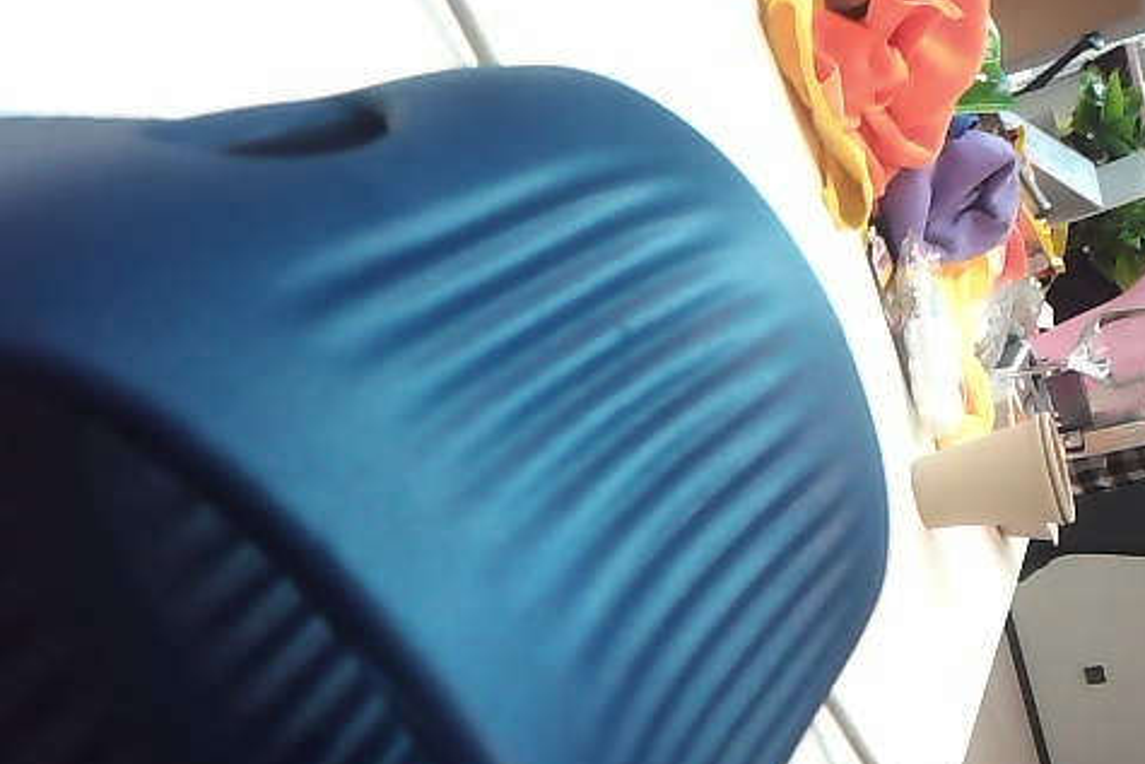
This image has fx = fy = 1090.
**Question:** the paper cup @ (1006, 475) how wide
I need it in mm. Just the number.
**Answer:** 62

